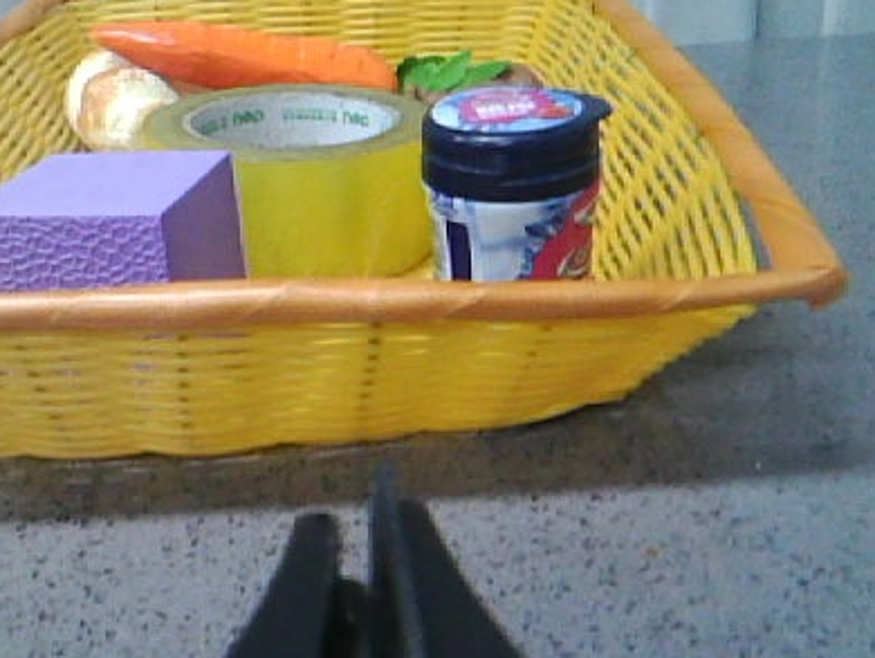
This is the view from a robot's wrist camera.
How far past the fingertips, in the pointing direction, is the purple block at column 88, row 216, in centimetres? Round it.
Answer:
18
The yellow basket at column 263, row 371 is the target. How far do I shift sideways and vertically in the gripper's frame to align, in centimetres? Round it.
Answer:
left by 2 and down by 4
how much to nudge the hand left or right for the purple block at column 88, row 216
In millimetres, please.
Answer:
left by 71
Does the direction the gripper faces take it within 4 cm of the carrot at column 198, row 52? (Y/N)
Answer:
N
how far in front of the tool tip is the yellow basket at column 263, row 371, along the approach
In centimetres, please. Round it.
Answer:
14
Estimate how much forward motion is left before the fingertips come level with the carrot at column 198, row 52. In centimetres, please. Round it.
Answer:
41
